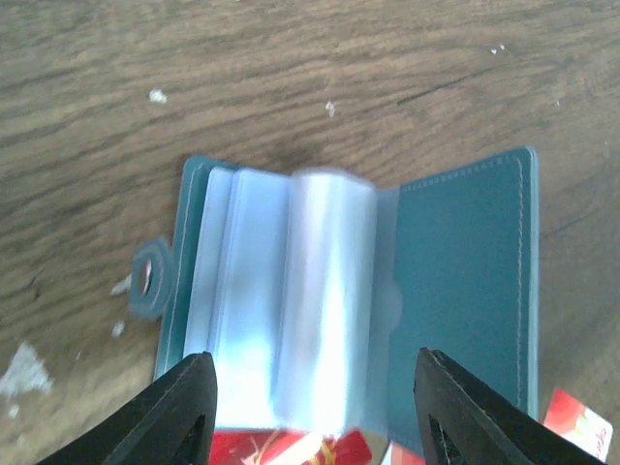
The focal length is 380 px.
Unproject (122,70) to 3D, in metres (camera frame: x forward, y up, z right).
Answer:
(0.148, 0.065, -0.076)

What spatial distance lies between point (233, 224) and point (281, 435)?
0.088 meters

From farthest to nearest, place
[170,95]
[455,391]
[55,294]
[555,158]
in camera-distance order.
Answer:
[555,158]
[170,95]
[55,294]
[455,391]

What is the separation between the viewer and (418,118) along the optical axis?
0.198m

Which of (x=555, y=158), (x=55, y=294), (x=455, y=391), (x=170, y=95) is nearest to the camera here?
(x=455, y=391)

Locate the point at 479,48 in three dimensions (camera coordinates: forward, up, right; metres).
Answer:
(0.220, 0.109, 0.097)

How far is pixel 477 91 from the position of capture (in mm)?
216

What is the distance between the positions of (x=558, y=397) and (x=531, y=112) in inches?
6.61

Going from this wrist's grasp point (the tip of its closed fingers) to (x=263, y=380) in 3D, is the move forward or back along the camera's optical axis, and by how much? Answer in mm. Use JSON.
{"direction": "forward", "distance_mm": 48}

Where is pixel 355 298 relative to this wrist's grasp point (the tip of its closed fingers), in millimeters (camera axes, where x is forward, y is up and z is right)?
(46, 11, 15)

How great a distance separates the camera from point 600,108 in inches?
10.04

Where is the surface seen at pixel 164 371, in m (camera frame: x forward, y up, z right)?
(0.140, -0.050, -0.056)

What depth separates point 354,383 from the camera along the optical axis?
13.7cm

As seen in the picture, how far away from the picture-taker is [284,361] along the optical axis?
0.455 feet

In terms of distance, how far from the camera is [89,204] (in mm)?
139

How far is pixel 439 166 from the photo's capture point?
199 millimetres

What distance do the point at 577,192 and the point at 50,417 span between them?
0.962 feet

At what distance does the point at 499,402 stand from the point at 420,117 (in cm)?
16.3

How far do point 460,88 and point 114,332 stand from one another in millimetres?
208

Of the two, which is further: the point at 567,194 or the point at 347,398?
the point at 567,194

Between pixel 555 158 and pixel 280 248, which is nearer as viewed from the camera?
pixel 280 248

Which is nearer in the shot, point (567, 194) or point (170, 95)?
point (170, 95)

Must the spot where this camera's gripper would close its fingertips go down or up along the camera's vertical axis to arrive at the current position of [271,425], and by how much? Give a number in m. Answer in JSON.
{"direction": "down", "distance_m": 0.038}

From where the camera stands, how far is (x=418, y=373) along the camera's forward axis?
0.309ft

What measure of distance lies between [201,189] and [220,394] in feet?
0.257

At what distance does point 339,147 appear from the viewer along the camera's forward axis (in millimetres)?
179

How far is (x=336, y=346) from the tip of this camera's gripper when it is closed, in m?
0.041
